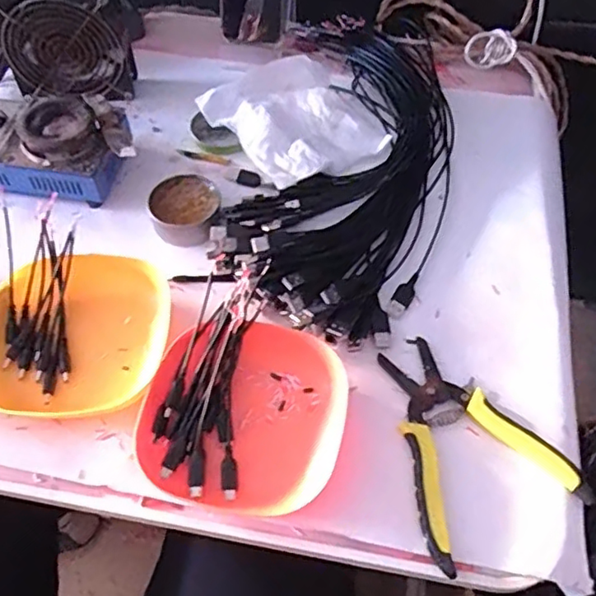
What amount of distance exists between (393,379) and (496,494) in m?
0.109

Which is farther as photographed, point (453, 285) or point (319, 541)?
point (453, 285)

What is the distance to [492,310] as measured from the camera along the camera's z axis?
49.9 centimetres

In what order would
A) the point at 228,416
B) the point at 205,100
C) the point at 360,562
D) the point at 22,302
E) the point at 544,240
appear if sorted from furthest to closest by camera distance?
the point at 205,100
the point at 544,240
the point at 22,302
the point at 228,416
the point at 360,562

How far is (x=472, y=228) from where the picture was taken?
0.549 m

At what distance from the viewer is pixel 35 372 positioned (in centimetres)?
45.7

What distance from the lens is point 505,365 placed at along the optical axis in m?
0.468

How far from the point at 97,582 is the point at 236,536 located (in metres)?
0.552

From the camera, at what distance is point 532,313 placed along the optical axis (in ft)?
1.621

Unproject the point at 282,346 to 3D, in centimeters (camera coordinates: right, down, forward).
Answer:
(-1.2, 3.7, 46.2)

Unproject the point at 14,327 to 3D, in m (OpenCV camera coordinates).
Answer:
(-0.222, 0.023, 0.469)

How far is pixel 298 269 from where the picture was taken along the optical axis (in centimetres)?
48.7

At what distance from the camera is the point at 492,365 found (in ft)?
1.540

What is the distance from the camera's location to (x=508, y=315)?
495 mm

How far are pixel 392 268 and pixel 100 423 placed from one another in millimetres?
267

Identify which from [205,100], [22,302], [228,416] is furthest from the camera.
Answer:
[205,100]

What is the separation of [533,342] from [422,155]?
0.214 m

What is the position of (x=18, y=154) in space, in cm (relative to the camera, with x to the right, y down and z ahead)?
(-25.3, -13.0, 54.3)

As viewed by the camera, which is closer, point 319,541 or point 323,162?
point 319,541

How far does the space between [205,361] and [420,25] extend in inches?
19.28

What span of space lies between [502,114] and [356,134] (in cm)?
17.3

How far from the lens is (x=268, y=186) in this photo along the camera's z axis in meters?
0.553

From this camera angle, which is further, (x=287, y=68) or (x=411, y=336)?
(x=287, y=68)
